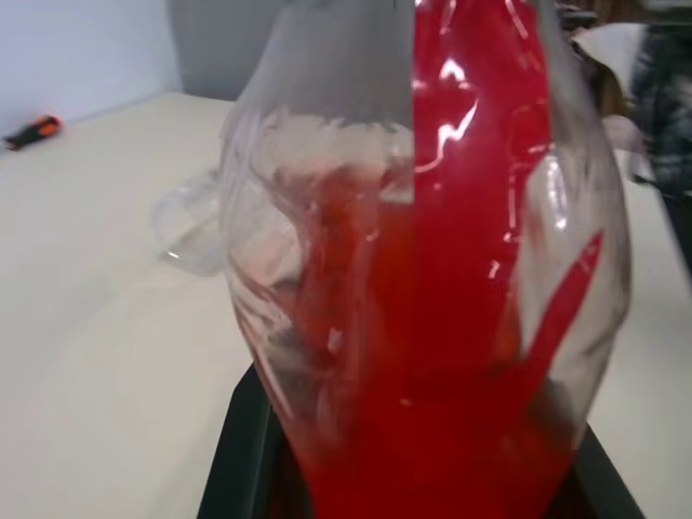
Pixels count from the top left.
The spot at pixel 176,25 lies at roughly 818mm from the camera.
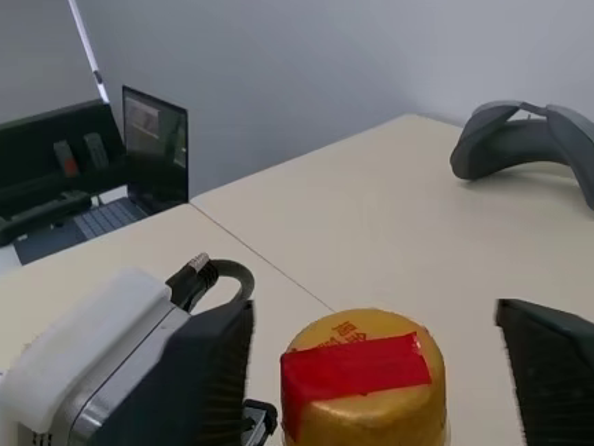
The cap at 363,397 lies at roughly 81mm from the camera.
